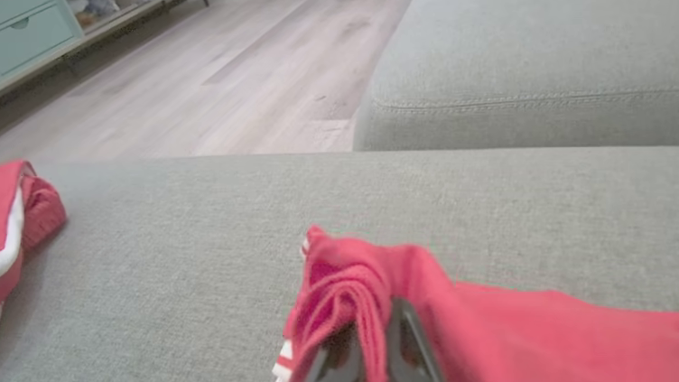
Let me know the depth of the surface at 541,219.
About 23.8 cm.
How much distance lies between the surface at 541,219 and the surface at 107,180, point to point?
About 37.5 cm, straight-line.
Camera distance of the surface at 163,124?
Close to 159.0 cm.
For this image, determine the depth of the surface at 107,180.
Depth: 42.9 cm.
Which object has the greater depth, the surface at 382,342 or the surface at 469,194?
The surface at 469,194 lies farther out.
